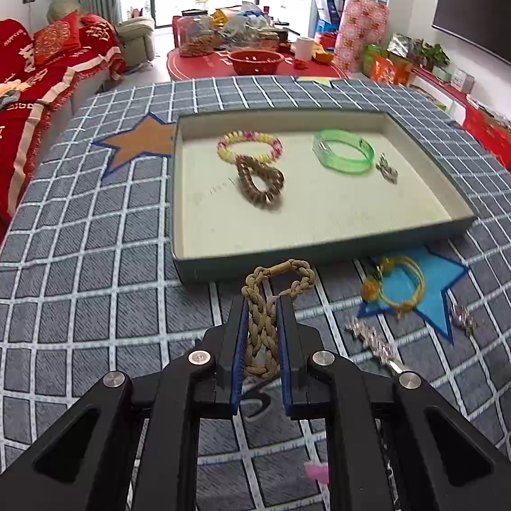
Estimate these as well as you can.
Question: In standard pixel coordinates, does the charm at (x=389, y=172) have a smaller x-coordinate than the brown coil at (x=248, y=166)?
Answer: no

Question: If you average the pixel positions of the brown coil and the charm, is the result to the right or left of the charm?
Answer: left

